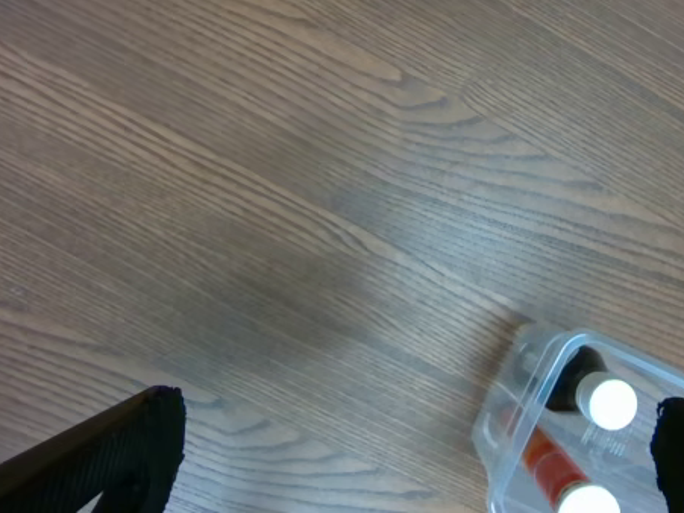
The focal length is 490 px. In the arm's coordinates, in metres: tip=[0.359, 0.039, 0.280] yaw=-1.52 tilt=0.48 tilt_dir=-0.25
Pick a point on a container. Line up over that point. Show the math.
Container: at (608, 453)
Where the gripper would land: (358, 284)
Offset right in the picture ≈ 0.209 m
Offset up in the picture ≈ -0.142 m
Picture right, in the arm's axes = (cos(yaw), sin(yaw)) = (cos(-1.52), sin(-1.52)) = (0.051, -0.999)
Picture up, in the arm's axes = (-sin(yaw), cos(yaw)) = (0.999, 0.051)
Move = offset right * picture right + offset up * picture up = 0.209 * (0.051, -0.999) + (-0.142) * (0.999, 0.051) = (-0.131, -0.216) m
Goal = tip + move = (0.359, 0.039) + (-0.131, -0.216) = (0.228, -0.177) m
Distance to move = sqrt((-0.131)^2 + (-0.216)^2) = 0.253 m
Already lined up (within 0.02 m)? 0.253 >= 0.02, so no
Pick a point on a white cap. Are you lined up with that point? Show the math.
White cap: at (605, 393)
Where the gripper would land: (358, 284)
Offset right in the picture ≈ 0.139 m
Offset up in the picture ≈ -0.054 m
Picture right, in the arm's axes = (cos(yaw), sin(yaw)) = (cos(-1.52), sin(-1.52)) = (0.051, -0.999)
Picture up, in the arm's axes = (-sin(yaw), cos(yaw)) = (0.999, 0.051)
Move = offset right * picture right + offset up * picture up = 0.139 * (0.051, -0.999) + (-0.054) * (0.999, 0.051) = (-0.047, -0.142) m
Goal = tip + move = (0.359, 0.039) + (-0.047, -0.142) = (0.312, -0.103) m
Distance to move = sqrt((-0.047)^2 + (-0.142)^2) = 0.150 m
Lined up (within 0.02 m)? 0.150 >= 0.02, so no
